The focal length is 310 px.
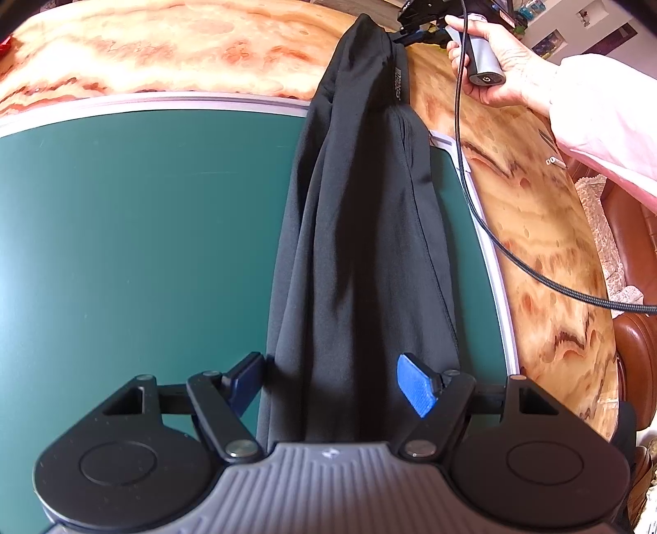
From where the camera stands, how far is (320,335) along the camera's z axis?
0.170 m

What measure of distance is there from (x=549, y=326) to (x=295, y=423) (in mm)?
357

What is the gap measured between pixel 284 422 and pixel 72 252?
0.156 m

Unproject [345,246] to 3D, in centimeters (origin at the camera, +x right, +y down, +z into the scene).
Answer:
(0.8, -2.6, 19.4)

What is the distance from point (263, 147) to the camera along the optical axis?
19.9 centimetres

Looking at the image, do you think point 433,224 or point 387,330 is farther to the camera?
point 433,224

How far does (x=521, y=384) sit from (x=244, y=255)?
155mm

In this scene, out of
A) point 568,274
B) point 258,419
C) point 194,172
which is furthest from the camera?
point 568,274

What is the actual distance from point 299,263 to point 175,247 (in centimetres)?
7.4

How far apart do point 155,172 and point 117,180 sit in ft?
0.087

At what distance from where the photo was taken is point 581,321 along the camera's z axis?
1.290ft

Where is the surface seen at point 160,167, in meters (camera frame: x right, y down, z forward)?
(-0.112, -0.077, 0.164)

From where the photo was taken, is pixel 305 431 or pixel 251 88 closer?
pixel 305 431

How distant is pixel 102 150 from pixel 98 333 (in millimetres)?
122

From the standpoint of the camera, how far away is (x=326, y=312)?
0.569 feet

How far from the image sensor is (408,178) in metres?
0.244

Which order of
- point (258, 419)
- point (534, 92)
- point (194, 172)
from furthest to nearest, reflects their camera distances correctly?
point (534, 92) > point (194, 172) > point (258, 419)

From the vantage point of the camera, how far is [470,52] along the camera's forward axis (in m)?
0.227

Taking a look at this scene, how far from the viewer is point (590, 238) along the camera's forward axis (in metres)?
0.533

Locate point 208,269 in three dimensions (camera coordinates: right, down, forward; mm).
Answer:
(-71, -10, 164)

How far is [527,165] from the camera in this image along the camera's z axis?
431 millimetres

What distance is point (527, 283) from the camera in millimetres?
323

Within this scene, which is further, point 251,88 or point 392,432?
point 251,88
